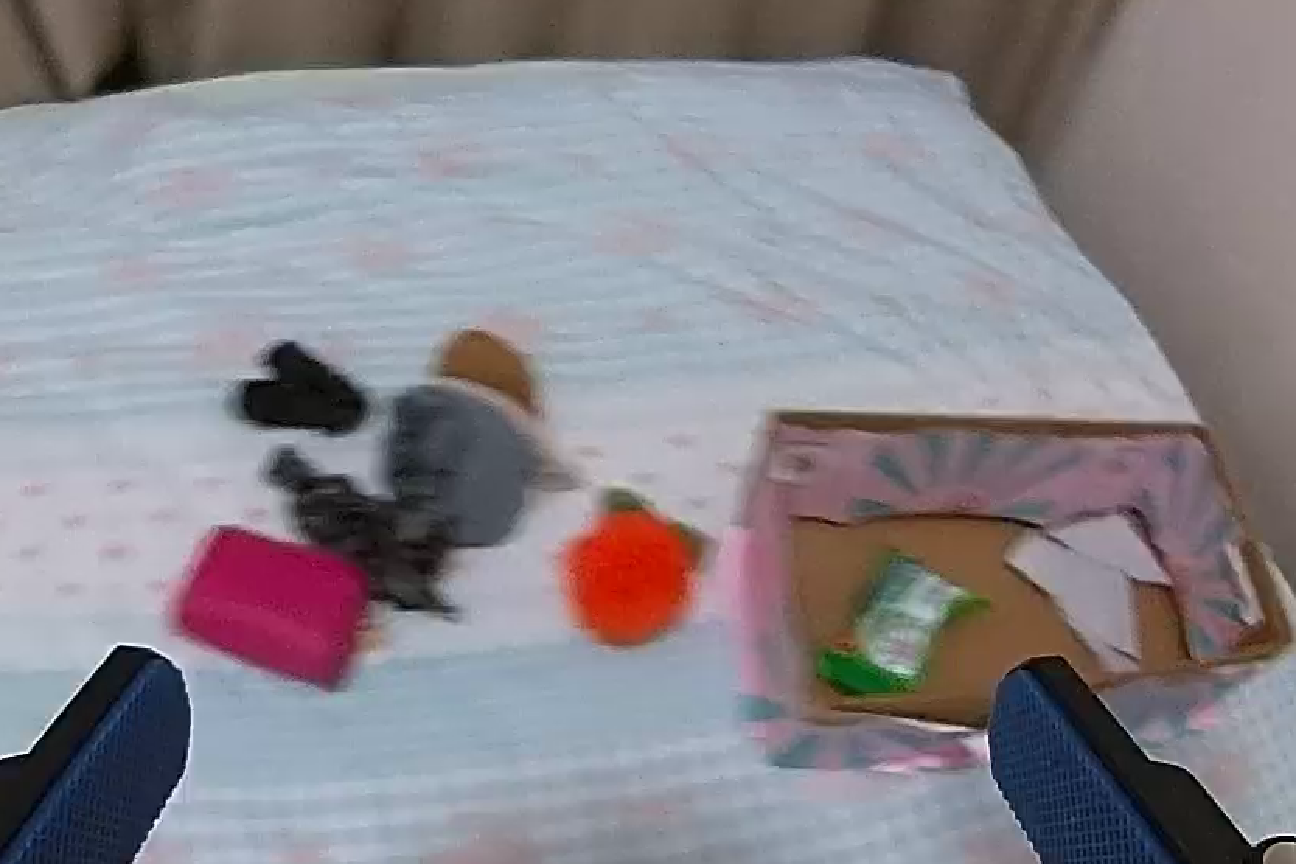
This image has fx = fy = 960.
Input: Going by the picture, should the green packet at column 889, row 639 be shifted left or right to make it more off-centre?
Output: right
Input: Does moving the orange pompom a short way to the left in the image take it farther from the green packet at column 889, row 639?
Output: yes
